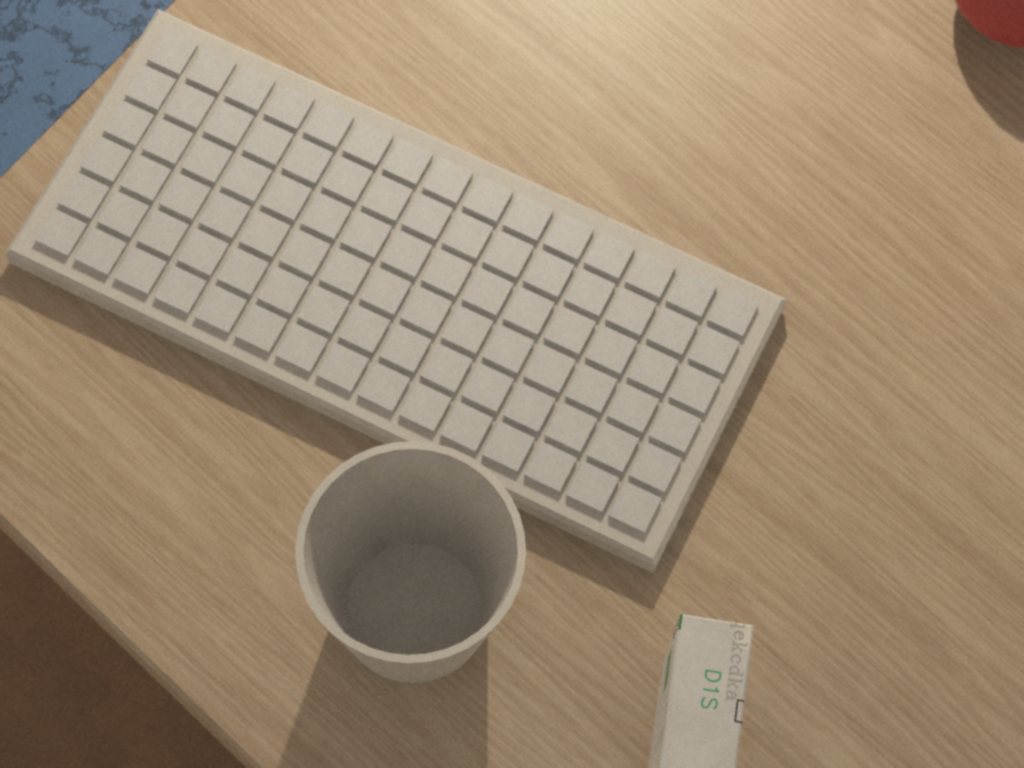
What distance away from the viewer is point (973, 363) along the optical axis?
100.7 cm

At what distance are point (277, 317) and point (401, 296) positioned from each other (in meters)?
0.052

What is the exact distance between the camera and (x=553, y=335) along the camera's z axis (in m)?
0.988

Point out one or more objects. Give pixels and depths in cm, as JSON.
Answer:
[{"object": "keyboard", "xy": [401, 285], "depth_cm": 99.4}]

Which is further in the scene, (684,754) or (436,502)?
(436,502)

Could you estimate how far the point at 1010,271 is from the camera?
1022 mm

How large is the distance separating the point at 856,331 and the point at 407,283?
0.626 ft

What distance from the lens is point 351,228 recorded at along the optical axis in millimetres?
1003

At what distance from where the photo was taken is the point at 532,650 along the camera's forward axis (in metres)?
0.959

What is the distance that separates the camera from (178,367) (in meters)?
0.997

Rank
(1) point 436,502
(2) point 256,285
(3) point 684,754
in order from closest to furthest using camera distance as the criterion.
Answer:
1. (3) point 684,754
2. (1) point 436,502
3. (2) point 256,285

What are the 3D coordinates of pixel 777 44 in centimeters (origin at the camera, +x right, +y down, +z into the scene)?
(11.7, -15.0, 105.7)

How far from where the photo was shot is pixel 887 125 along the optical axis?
1045 millimetres

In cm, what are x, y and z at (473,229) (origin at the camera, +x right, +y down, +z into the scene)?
(-1.6, -6.5, 100.4)

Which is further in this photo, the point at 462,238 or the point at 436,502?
the point at 462,238

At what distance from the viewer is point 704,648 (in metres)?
0.878

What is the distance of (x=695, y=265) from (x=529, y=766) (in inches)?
8.70

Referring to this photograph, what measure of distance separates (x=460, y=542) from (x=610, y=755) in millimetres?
103
